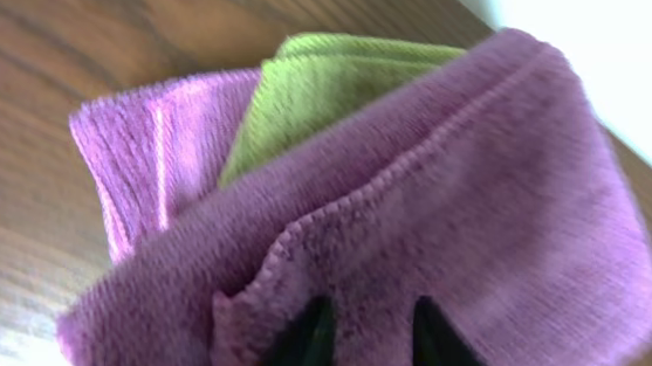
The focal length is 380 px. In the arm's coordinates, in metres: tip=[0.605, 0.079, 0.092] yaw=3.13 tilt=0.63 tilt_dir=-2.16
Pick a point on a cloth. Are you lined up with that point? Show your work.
Cloth: pixel (153, 132)
Where the gripper would land, going straight down: (293, 259)
Gap right in the picture: about -0.057 m
Gap up in the picture: about 0.050 m
Picture right, in the arm's axes = (cos(yaw), sin(yaw)) = (cos(3.13), sin(3.13)) = (-1.000, 0.012)
Picture up, in the arm's axes = (-sin(yaw), cos(yaw)) = (-0.012, -1.000)
Move = gap right * picture right + gap up * picture up = -0.057 * (-1.000, 0.012) + 0.050 * (-0.012, -1.000) = (0.056, -0.051) m
Goal = tip + move = (0.605, 0.079) + (0.056, -0.051) = (0.661, 0.028) m
Length of the move = sqrt(0.056^2 + (-0.051)^2) = 0.076 m
Lined up (within 0.02 m)? 0.076 >= 0.02, so no
